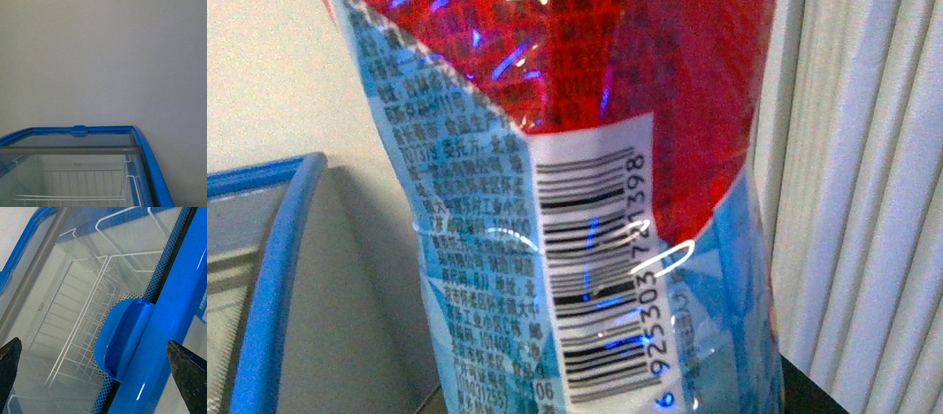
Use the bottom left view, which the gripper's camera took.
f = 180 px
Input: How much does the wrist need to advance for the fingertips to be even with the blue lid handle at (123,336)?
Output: 0.051 m
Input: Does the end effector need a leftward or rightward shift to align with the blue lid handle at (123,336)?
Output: right
